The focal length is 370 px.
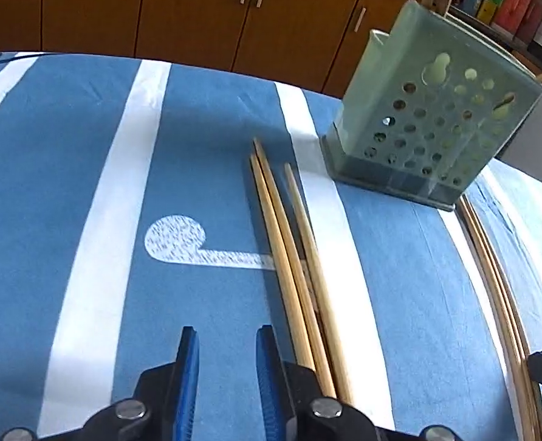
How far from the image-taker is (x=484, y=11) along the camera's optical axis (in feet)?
5.00

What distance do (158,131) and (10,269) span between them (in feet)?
0.48

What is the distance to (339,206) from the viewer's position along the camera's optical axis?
0.26 m

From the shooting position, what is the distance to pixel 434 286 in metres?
0.24

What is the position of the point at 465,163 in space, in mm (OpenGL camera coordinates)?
(160, 48, -274)

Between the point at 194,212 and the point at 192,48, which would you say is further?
the point at 192,48

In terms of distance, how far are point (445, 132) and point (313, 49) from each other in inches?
49.57

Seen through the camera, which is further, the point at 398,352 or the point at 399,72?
the point at 399,72

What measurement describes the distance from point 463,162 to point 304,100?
0.544ft

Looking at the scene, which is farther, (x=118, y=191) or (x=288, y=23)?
(x=288, y=23)

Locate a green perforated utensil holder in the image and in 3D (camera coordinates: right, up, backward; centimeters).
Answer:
(429, 127), at (11.6, 6.8, -24.8)

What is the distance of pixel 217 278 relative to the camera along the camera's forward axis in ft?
0.61

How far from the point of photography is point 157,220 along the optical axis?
199mm

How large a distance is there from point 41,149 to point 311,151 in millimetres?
202

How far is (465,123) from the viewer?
0.800ft

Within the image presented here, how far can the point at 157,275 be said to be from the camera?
17.5 centimetres

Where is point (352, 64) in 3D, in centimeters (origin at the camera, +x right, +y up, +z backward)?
(34.6, 63.9, -142.0)

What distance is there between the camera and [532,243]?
34.4 cm
